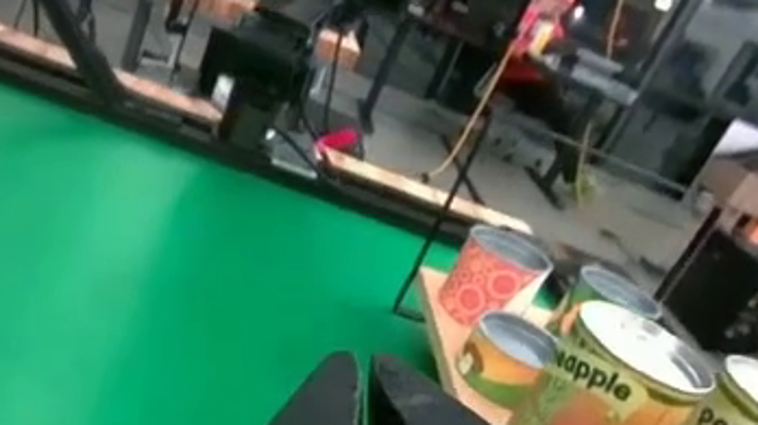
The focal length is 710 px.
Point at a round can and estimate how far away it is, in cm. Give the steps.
Pixel: (510, 349)
Endpoints: (479, 393), (528, 321)
Span in the image = √((528 - 479)² + (393 - 321)²) = 87 px
Actual span ≈ 5.5 cm
Distance = focal length · actual span / span in the image = 710 · 5.5 / 87 = 44.9 cm
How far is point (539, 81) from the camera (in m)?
4.797
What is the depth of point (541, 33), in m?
4.681
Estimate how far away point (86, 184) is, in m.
0.613
